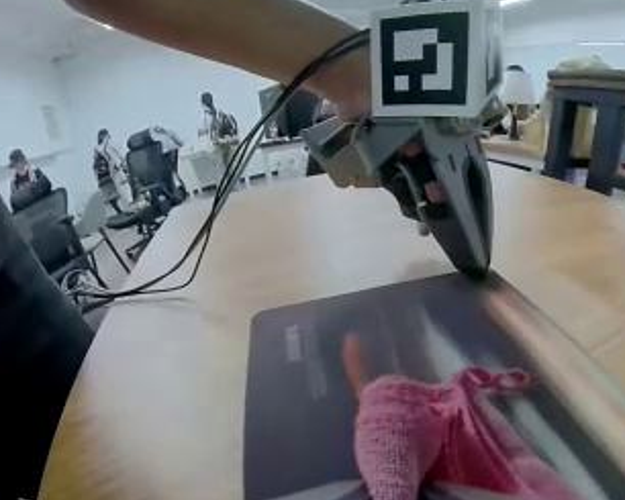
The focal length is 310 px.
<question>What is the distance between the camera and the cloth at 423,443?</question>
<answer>8.2 centimetres</answer>
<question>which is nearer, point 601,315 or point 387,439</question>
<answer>point 387,439</answer>
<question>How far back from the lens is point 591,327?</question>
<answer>14.4 centimetres</answer>
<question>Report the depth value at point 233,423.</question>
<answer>14.6 centimetres</answer>
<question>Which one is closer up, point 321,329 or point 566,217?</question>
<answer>point 321,329</answer>
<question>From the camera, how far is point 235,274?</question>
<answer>31.7 centimetres</answer>
